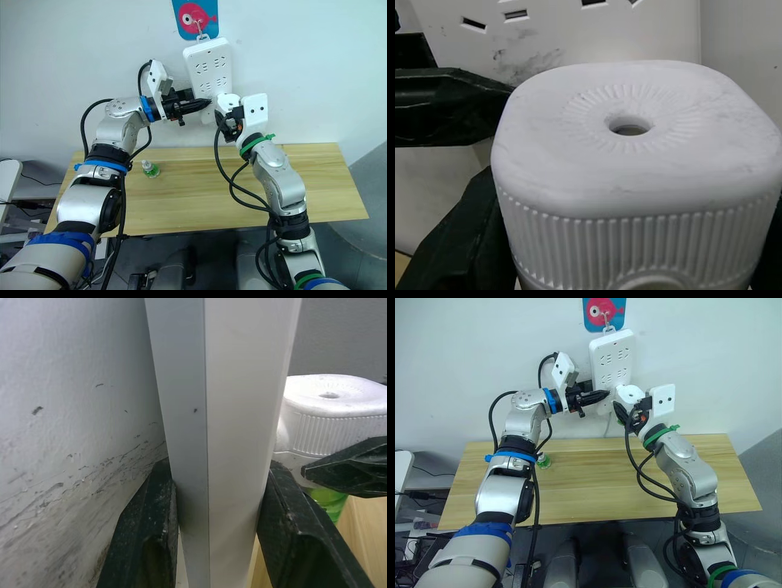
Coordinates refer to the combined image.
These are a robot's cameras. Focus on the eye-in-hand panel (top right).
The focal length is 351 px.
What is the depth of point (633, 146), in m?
0.065
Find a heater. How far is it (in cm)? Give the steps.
Position in the image: (639, 172)
Edges: (498, 200), (777, 200)
Size in the image = 777 - 498 = 279 px
True size ~ 5.1 cm
Distance from the camera = focal length * true size / size in the image = 351 * 5.1 / 279 = 6.4 cm
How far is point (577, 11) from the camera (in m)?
0.102
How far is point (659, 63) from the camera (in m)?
0.092
